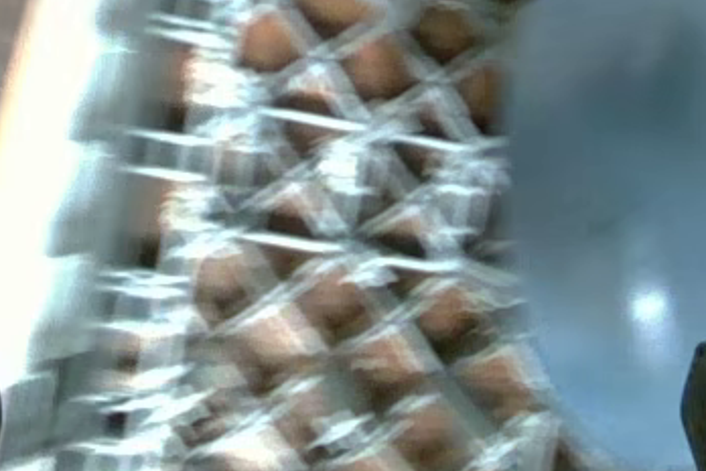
**How far should the end effector advance along its axis to be level with the blue dish seen at (x=690, y=185)?**
Approximately 8.9 centimeters

**gripper axis vs the blue dish seen at (x=690, y=185): inside 5 centimeters? True or false?**
False

